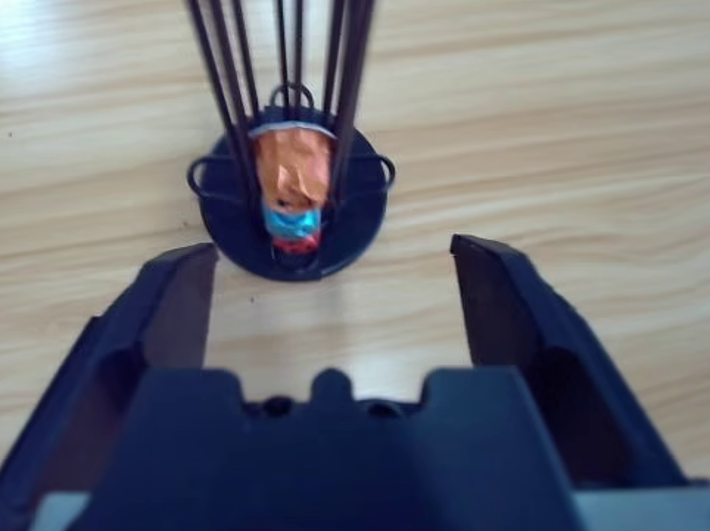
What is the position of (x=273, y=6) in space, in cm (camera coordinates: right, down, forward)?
(-5.5, -17.5, 29.3)

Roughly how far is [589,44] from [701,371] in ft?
0.753

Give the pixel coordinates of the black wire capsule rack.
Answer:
(290, 181)

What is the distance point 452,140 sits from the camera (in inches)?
11.29

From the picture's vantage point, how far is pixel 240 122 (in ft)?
0.499

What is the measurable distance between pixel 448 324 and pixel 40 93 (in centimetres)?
28.5

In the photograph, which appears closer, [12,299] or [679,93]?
[12,299]

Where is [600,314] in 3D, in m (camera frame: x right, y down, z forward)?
(0.147, 0.029, 0.272)

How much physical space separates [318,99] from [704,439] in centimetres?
30.9

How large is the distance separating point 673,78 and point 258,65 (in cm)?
29.3

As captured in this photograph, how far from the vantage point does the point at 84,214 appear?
0.803 feet

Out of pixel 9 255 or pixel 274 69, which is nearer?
pixel 9 255

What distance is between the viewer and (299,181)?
0.156 m

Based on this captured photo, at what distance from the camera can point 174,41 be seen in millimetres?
278

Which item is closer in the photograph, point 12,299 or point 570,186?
point 12,299

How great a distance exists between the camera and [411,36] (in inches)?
11.88

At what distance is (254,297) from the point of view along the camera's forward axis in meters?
0.247

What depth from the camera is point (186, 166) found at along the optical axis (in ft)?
0.852
